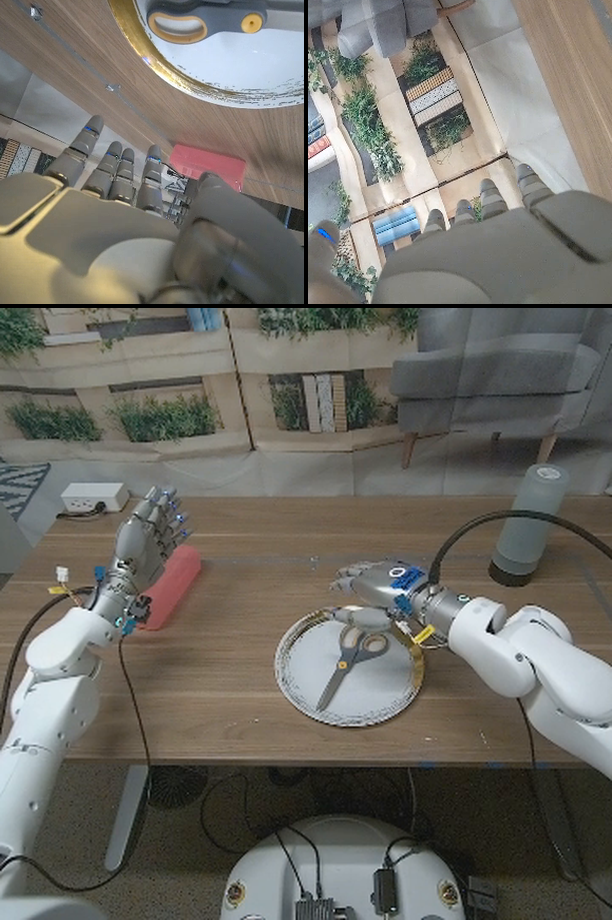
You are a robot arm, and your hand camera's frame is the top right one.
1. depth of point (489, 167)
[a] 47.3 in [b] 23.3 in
b
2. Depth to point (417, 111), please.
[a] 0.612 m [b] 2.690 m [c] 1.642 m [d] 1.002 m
a
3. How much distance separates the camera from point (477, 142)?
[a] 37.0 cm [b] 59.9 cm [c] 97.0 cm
b
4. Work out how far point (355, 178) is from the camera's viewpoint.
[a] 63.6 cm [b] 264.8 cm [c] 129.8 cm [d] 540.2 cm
a
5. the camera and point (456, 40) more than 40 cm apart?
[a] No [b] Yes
b
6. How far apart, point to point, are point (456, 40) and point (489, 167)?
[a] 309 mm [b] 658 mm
a
